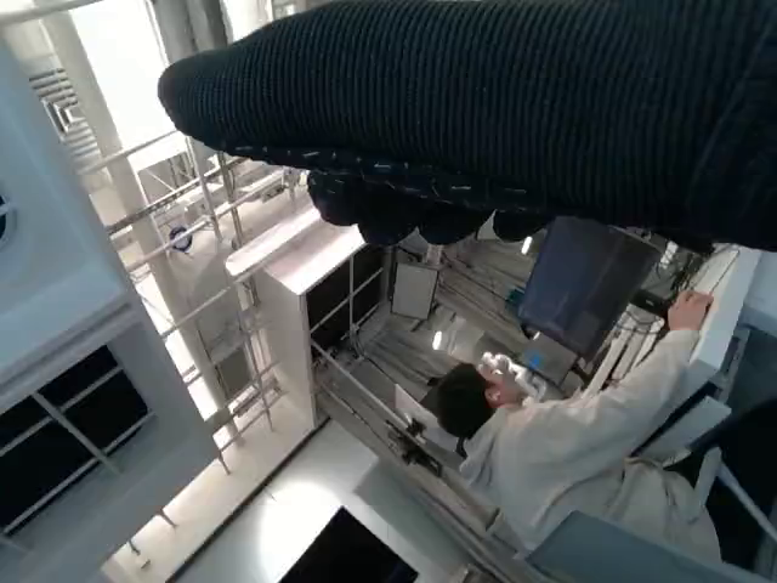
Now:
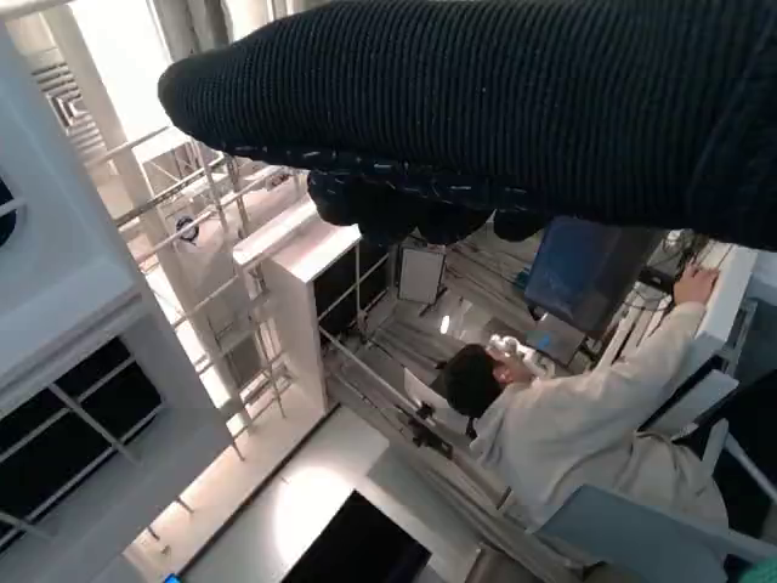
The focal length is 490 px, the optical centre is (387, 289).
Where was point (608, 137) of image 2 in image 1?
on the gripper
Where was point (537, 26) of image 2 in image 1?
on the gripper
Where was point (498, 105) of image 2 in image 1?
on the gripper
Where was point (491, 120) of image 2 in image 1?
on the gripper
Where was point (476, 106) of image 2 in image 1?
on the gripper
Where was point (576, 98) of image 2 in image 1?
on the gripper
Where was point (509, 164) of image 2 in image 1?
on the gripper
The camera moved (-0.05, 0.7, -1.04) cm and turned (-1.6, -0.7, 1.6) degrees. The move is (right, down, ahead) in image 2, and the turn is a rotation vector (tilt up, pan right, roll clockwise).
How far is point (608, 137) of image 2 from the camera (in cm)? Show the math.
Match in image 1: it moves with the camera, so can't triangulate
Depth by eye ≈ 5.9 cm
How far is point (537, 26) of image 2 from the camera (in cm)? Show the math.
Match in image 1: it moves with the camera, so can't triangulate
Depth by eye ≈ 6.0 cm
